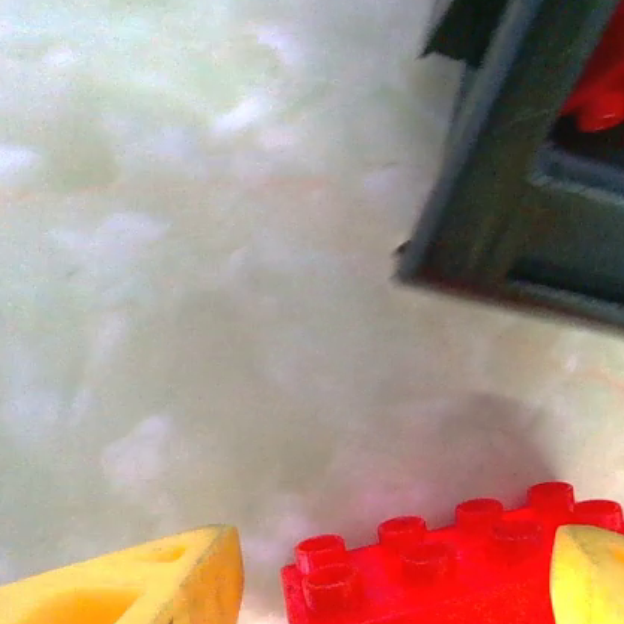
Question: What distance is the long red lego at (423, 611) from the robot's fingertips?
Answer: Around 1.5 cm

